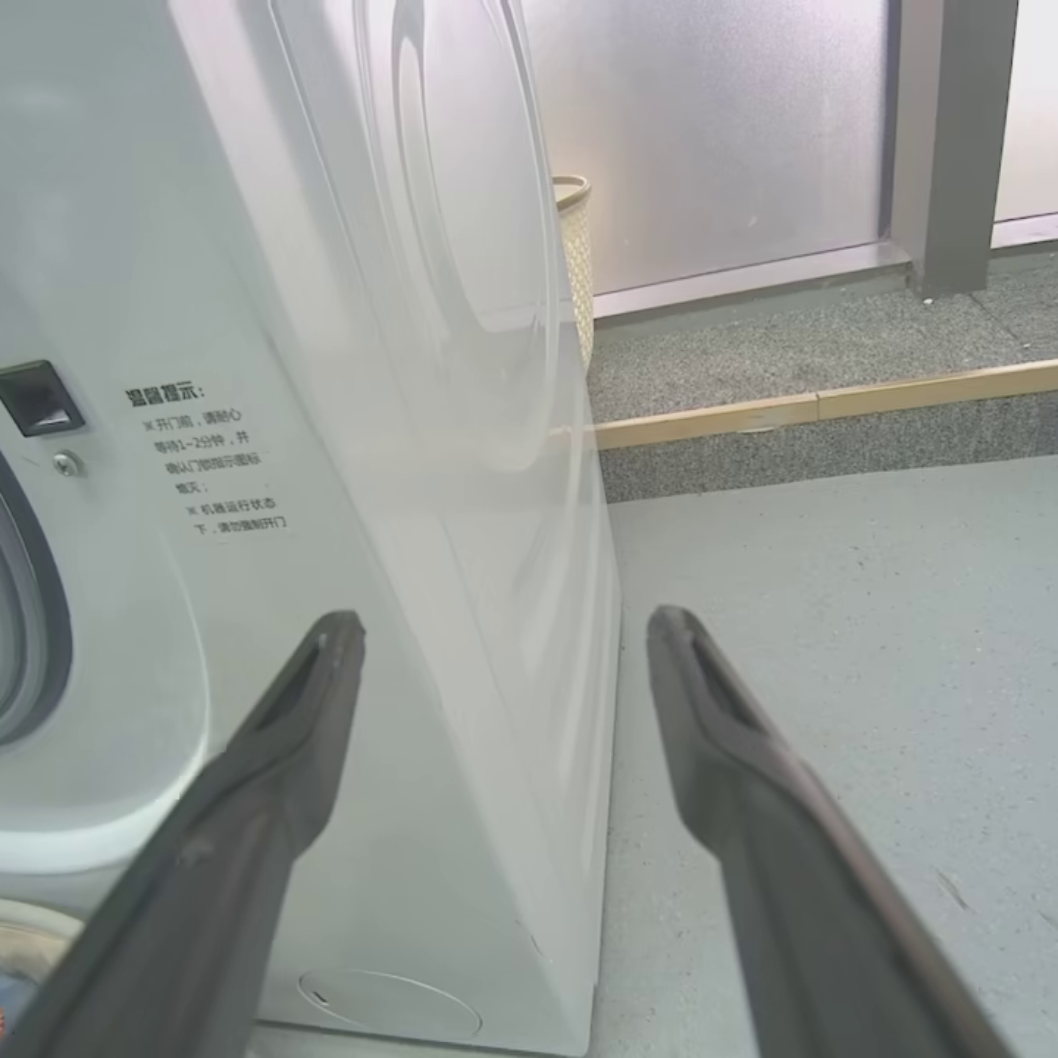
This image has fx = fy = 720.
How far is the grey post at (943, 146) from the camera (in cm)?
90.5
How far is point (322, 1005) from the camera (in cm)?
44.3
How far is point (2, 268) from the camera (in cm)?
19.4
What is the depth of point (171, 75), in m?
0.15
